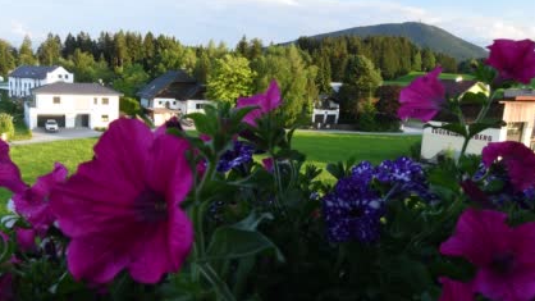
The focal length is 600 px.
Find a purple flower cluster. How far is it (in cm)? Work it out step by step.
Pixel: (366, 201)
Edge pixels: (327, 228), (419, 164)
Span in the image = √((419 − 327)² + (228 − 164)²) = 112 px
True span ≈ 9.0 cm
Depth = focal length × true span ÷ span in the image = 600 × 9.0 ÷ 112 = 48.2 cm
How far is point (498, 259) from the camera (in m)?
0.473
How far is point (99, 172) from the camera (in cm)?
46.7
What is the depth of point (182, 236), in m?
0.460
